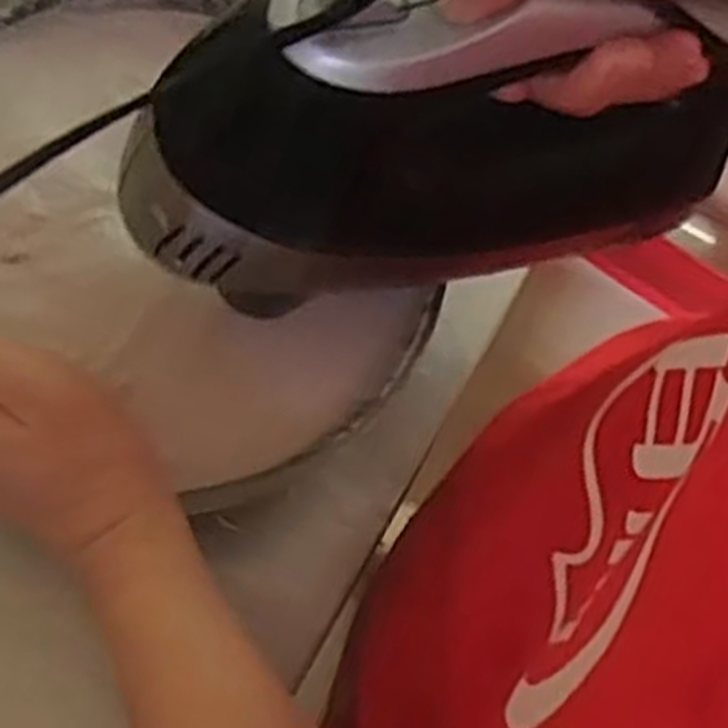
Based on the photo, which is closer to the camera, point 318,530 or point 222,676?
point 222,676

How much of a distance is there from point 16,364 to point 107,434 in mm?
36

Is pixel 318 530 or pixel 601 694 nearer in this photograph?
pixel 601 694

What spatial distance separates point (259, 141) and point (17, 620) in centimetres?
28.8

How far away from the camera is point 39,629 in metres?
0.505

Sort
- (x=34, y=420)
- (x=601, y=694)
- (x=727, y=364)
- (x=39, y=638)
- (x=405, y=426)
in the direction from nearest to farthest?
(x=601, y=694) < (x=727, y=364) < (x=34, y=420) < (x=39, y=638) < (x=405, y=426)

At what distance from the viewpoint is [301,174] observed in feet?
1.157

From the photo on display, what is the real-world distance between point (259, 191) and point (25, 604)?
0.887ft

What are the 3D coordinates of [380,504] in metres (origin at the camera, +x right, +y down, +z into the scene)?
(0.008, 0.073, 0.547)

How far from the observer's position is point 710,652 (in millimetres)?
204

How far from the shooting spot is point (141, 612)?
322mm

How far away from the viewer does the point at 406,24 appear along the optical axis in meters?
0.295

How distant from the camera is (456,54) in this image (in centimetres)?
29.9

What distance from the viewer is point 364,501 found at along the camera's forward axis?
546 millimetres

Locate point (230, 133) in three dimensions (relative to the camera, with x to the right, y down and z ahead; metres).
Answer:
(-0.044, -0.074, 0.345)

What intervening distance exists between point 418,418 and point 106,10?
0.251m

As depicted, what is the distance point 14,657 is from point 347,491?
0.616ft

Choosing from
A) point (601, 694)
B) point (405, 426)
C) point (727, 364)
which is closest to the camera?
point (601, 694)

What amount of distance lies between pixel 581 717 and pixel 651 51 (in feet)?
0.609

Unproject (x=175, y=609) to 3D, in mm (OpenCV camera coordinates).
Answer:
(-59, 77, 321)

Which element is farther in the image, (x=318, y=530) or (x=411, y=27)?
(x=318, y=530)

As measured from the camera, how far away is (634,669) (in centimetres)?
22.1

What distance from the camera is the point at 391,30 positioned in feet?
0.970
